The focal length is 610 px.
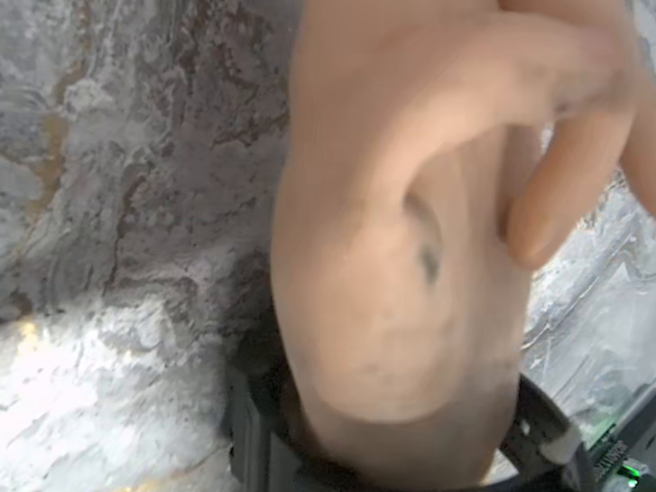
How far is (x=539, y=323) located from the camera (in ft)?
0.97

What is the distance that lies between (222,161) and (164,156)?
0.053 ft

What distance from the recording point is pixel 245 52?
0.434ft

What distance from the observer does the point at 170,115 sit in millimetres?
121

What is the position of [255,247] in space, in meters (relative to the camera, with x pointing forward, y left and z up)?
(0.150, 0.019, 0.000)

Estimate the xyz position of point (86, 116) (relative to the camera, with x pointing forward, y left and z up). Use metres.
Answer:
(0.107, 0.046, 0.023)

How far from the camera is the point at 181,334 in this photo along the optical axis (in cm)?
13.9

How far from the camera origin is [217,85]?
0.13 meters

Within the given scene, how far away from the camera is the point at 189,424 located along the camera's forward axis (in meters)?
0.15

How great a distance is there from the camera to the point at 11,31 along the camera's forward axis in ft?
0.30

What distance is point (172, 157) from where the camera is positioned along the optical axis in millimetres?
124

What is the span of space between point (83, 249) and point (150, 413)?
4.4 centimetres

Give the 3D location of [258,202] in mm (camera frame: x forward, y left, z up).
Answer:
(147, 18, 10)

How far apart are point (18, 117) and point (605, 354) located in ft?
1.15

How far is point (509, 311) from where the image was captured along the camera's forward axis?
0.15m
